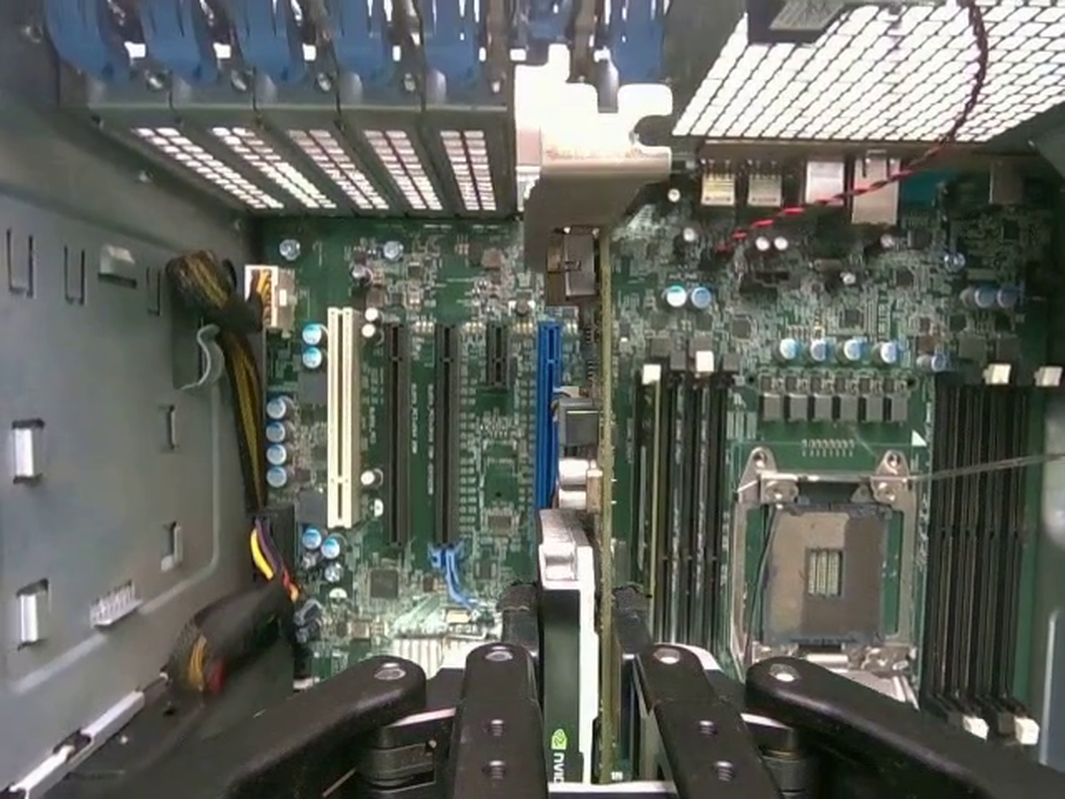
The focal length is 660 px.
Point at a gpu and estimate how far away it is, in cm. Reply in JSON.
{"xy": [569, 575], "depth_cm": 13.8}
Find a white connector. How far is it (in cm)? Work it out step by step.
Location: (341, 418)
Edge pixels: (344, 308), (344, 526)
Span in pixels = 526 − 308 = 218 px
Real span ≈ 8.5 cm
Depth = focal length × real span / span in pixels = 660 × 8.5 / 218 = 25.7 cm
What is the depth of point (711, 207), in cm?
25.2
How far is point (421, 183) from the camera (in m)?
0.218
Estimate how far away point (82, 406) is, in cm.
16.9
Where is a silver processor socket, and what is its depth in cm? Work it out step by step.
Location: (824, 571)
Edge pixels: (731, 572), (914, 577)
Span in pixels = √((914 − 731)² + (577 − 572)²) = 183 px
Real span ≈ 7.8 cm
Depth = focal length × real span / span in pixels = 660 × 7.8 / 183 = 28.1 cm
